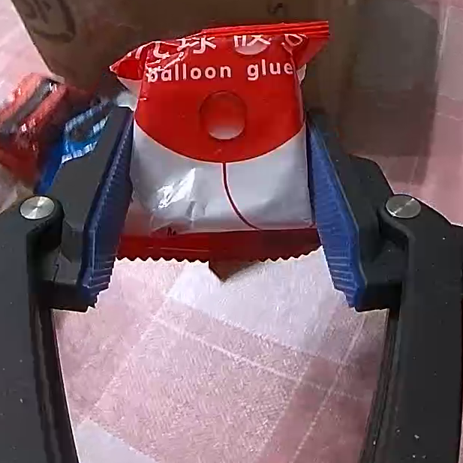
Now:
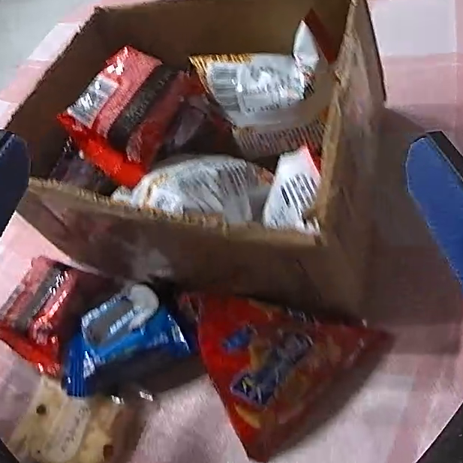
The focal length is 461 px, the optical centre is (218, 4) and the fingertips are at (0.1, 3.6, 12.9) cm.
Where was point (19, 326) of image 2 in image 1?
[3, 132]
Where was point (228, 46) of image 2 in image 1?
out of view
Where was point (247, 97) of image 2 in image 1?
out of view
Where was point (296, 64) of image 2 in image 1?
out of view
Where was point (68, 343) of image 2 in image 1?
[48, 150]
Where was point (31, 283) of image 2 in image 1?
[20, 95]
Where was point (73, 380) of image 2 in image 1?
[45, 182]
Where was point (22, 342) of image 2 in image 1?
[3, 152]
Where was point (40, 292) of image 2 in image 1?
[27, 103]
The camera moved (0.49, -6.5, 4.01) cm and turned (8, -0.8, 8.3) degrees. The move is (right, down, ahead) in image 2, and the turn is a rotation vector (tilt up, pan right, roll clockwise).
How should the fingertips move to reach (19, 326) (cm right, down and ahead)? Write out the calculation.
Match in image 1: (3, 132)
Lens distortion: too large to triangulate
Depth: about 22.0 cm
Right of the camera: about -12.7 cm
Down from the camera: about 20.6 cm
From the fingertips = (right, down, depth) - fingertips = (-12.7, 20.6, 22.0) - (0.1, 3.6, 12.9) = (-12.8, 17.0, 9.1) cm
Is that point where the fingertips would close? no
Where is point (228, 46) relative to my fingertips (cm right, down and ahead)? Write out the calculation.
Match in image 1: out of view, so can't triangulate
Depth: about 33.5 cm
Right of the camera = (x - centre x) * depth / focal length = (228 - 218) * 33.5 / 461 = 0.7 cm
Down from the camera = (y - centre y) * depth / focal length = (46 - 4) * 33.5 / 461 = 3.1 cm
From the fingertips = (right, down, depth) - fingertips = (0.7, 3.1, 33.5) - (0.1, 3.6, 12.9) = (0.6, -0.5, 20.6) cm
Is that point where the fingertips would close? no
